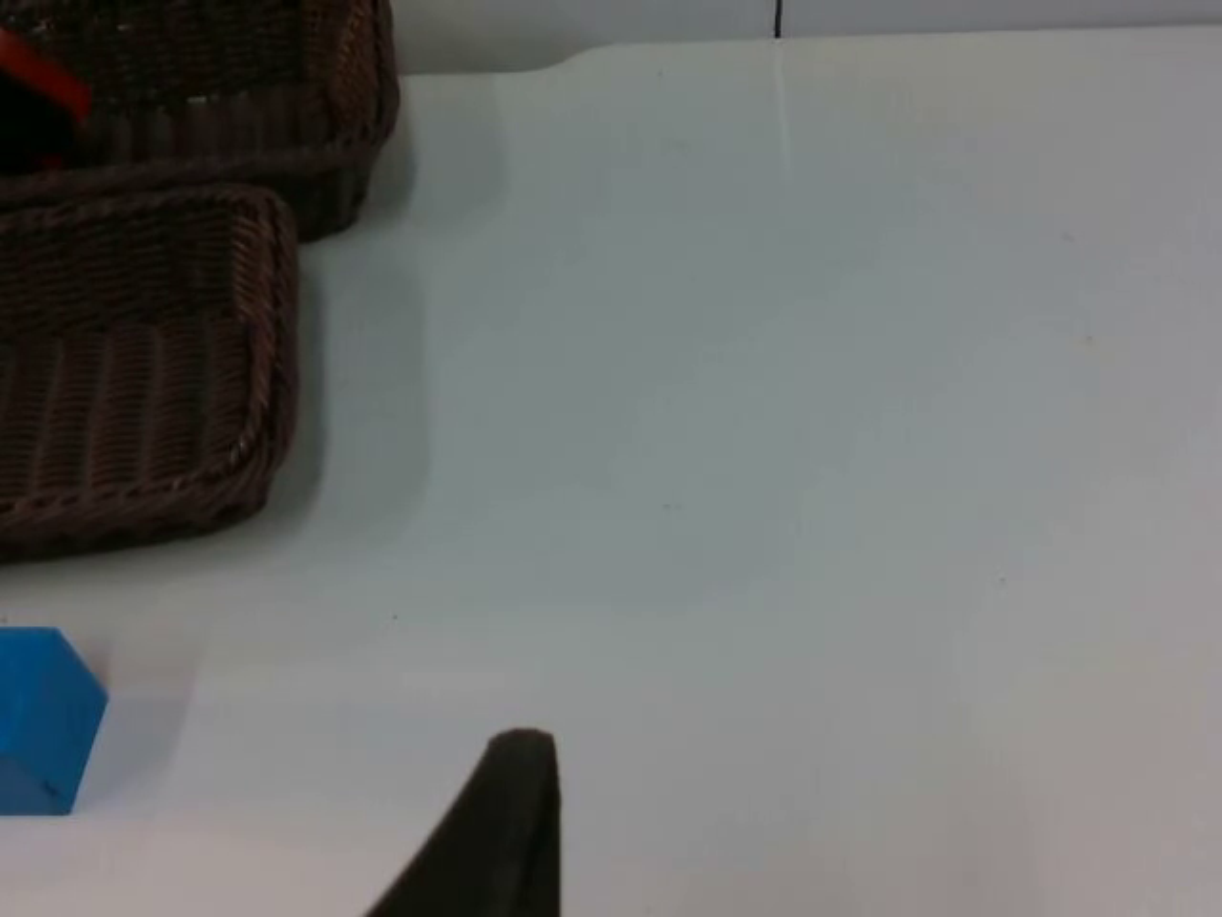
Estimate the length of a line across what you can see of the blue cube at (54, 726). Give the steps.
Physical span ≈ 6.6 cm
Opposite edges: (54, 629), (54, 814)
Apparent span = 814 - 629 = 185 px
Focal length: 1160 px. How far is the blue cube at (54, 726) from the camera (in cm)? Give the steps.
Distance from the camera = focal length × physical span / apparent span = 1160 × 6.6 / 185 = 41.4 cm
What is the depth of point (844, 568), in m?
0.468
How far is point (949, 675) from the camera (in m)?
0.435
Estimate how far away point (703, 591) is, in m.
0.464
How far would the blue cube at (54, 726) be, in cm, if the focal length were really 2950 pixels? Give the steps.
Distance from the camera = focal length × physical span / apparent span = 2950 × 6.6 / 185 = 105.2 cm
